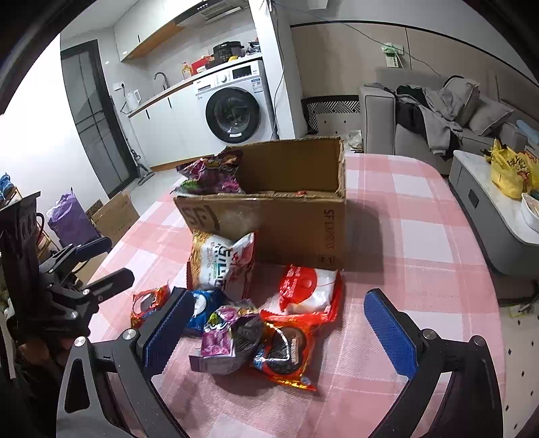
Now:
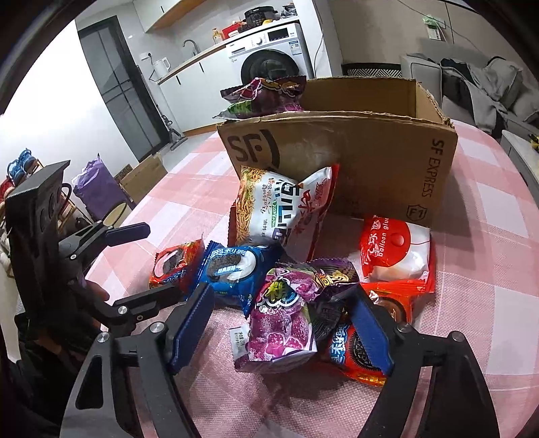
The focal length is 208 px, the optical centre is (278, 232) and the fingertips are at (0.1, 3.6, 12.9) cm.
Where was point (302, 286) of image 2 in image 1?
[227, 316]
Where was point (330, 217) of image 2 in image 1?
[260, 266]
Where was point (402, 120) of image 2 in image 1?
[299, 198]
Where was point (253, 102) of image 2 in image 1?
[198, 182]
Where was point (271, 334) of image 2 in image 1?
[213, 346]
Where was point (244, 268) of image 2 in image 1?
[198, 307]
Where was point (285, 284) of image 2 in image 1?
[218, 315]
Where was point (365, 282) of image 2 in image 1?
[281, 314]
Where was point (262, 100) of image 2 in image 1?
[204, 179]
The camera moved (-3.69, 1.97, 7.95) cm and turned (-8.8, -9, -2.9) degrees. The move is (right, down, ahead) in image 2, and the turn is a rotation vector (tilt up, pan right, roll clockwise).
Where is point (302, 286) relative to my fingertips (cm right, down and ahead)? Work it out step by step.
In image 1: (227, 316)
Lens distortion: too large to triangulate
Estimated depth ≈ 11.8 cm
Right of the camera = (x - centre x) · depth / focal length = (302 - 278) · 11.8 / 208 = 1.4 cm
Down from the camera = (y - centre y) · depth / focal length = (286 - 232) · 11.8 / 208 = 3.1 cm
From the fingertips = (right, down, depth) - fingertips = (1.4, 3.1, 11.8) - (0.1, 3.6, 12.9) = (1.3, -0.5, -1.1) cm
Would closing now pinch that exact spot? yes
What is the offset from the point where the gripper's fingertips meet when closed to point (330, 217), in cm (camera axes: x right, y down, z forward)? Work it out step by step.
In image 1: (260, 266)
Lens distortion: small
With the camera's turn undone = (260, 266) rotated by (8.8, 9, 2.9) degrees = (292, 234)
Disparity in x = 292 - 330 = -38 px
Pixels from centre = 292 - 278 = 14 px
Depth = (focal length · move right - pixels from centre · move ahead) / disparity = (208 · (-3.69) - 14 · 7.95) / (-38) = (-767.52 - 111.3) / (-38) = -878.82 / (-38) = 23.1 cm
Right of the camera = (x - centre x) · depth / focal length = (330 - 278) · 23.1 / 208 = 5.8 cm
Down from the camera = (y - centre y) · depth / focal length = (217 - 232) · 23.1 / 208 = -1.7 cm
From the fingertips = (right, down, depth) - fingertips = (5.8, -1.7, 23.1) - (0.1, 3.6, 12.9) = (5.7, -5.3, 10.2) cm
Would closing now pinch that exact spot? no
